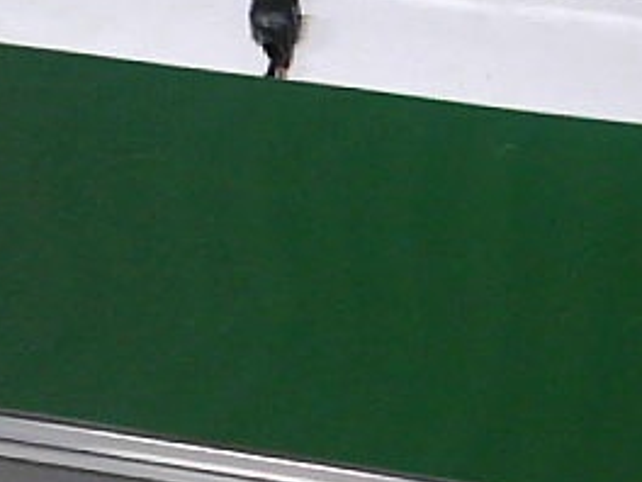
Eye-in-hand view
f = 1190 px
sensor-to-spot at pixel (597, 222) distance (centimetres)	35.9
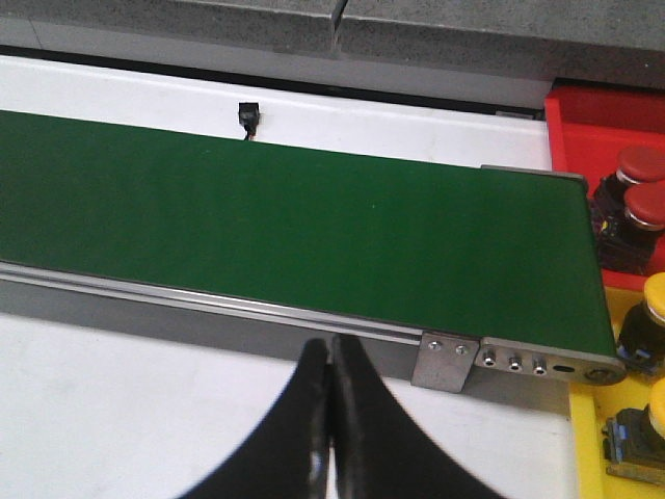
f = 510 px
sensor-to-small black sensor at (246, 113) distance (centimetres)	52.8
